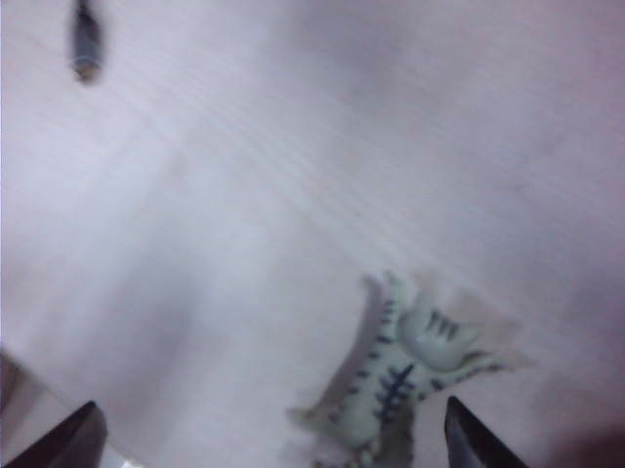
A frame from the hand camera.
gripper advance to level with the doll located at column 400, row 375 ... 1.7 cm.
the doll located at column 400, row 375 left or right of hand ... Right.
